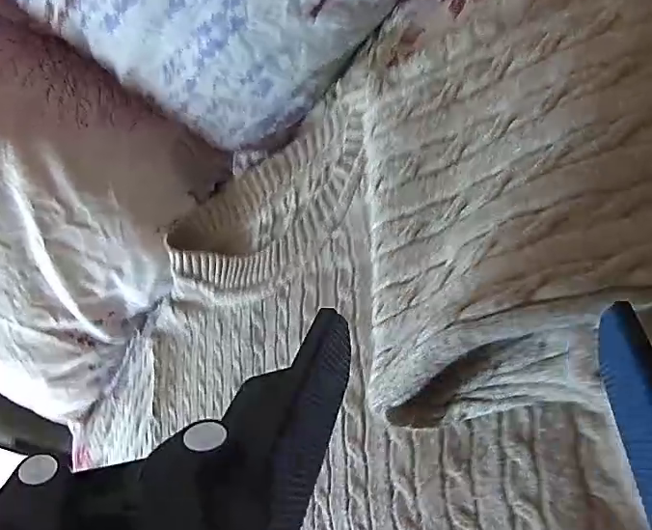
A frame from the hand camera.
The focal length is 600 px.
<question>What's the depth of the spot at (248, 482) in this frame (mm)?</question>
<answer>Somewhere near 81 mm.</answer>
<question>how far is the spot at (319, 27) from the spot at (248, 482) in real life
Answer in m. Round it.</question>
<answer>I'd say 0.27 m.</answer>
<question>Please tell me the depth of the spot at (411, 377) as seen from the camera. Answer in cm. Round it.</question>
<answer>It's roughly 17 cm from the lens.</answer>
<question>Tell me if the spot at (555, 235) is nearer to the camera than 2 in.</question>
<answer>no</answer>
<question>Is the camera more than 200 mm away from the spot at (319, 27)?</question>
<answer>yes</answer>
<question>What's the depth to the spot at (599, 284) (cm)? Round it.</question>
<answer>Estimated at 13 cm.</answer>
